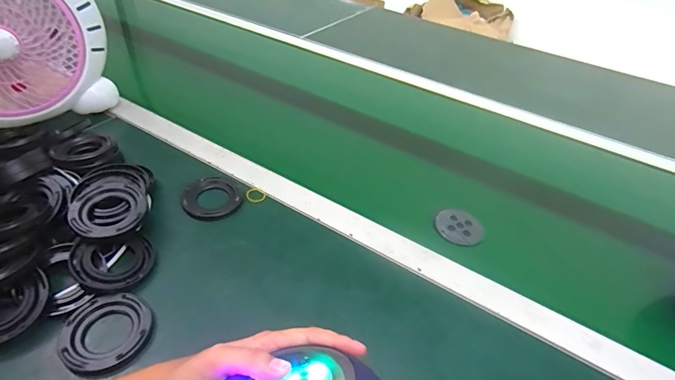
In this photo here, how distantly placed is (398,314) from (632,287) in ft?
1.132

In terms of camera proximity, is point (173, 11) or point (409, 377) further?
point (173, 11)

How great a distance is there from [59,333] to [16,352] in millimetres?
33

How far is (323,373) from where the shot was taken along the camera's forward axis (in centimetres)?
24.7

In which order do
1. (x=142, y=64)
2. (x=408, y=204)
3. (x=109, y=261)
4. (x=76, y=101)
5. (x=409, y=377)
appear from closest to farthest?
(x=409, y=377) → (x=109, y=261) → (x=76, y=101) → (x=408, y=204) → (x=142, y=64)

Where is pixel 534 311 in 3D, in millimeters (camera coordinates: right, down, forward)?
(211, 130, 413)

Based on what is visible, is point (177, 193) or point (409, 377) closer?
point (409, 377)

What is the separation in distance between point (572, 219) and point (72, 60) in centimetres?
76.2

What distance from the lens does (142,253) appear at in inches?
16.66

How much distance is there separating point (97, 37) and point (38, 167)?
0.224 m

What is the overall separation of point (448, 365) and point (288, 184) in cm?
30.0

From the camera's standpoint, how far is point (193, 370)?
262mm

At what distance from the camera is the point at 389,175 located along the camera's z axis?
0.763 m

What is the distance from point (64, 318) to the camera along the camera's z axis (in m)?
0.355

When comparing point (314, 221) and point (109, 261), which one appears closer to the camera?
point (109, 261)

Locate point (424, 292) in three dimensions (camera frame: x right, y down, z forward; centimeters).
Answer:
(9.4, 11.2, 41.9)

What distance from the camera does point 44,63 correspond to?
0.521 metres

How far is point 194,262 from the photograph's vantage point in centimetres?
42.7

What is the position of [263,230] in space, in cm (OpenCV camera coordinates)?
(-9.0, 5.0, 46.7)

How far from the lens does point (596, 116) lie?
2.665 feet

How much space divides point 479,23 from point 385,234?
200.3 cm

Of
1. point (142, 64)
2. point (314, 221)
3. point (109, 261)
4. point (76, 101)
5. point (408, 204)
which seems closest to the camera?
point (109, 261)

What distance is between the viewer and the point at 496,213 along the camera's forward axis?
64.1cm
